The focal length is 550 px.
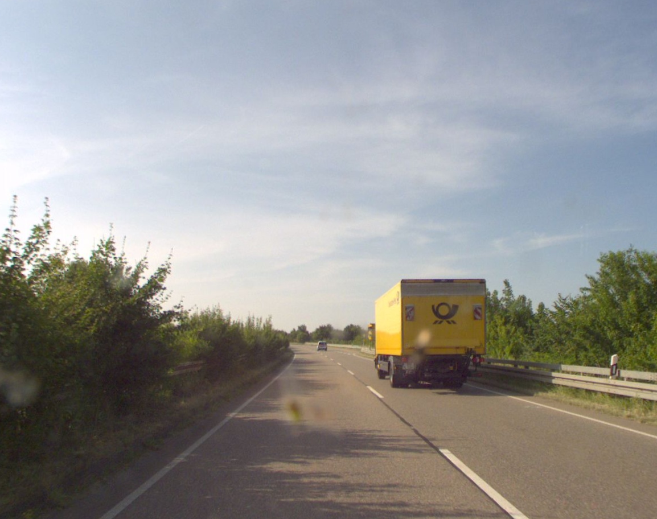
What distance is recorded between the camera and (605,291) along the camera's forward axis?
19848 mm

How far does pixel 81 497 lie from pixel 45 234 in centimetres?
281

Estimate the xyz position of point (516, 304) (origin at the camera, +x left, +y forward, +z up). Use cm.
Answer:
(-1179, 3537, -294)

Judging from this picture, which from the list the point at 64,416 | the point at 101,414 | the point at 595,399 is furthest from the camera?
the point at 595,399

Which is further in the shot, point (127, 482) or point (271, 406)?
point (271, 406)

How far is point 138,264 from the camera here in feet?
33.2

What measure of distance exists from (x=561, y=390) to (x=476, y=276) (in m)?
3.79

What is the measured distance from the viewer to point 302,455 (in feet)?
23.9

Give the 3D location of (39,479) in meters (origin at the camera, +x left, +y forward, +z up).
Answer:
(2.96, 5.26, -2.20)

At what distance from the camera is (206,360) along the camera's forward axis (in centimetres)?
1678

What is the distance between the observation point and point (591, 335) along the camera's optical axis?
19.9 m

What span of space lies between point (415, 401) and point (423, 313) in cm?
250

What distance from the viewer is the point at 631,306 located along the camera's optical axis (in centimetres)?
1877

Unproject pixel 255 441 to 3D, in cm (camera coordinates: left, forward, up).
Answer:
(117, 838, -285)

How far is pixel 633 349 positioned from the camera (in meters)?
18.0

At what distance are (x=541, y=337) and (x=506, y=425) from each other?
2029cm

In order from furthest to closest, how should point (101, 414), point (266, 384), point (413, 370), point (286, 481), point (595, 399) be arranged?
1. point (266, 384)
2. point (413, 370)
3. point (595, 399)
4. point (101, 414)
5. point (286, 481)

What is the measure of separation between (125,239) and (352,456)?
5.88m

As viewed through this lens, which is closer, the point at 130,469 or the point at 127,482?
the point at 127,482

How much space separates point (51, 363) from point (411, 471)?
13.8ft

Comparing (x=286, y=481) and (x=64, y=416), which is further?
(x=64, y=416)

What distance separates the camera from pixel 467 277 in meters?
15.7

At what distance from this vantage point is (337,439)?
861cm
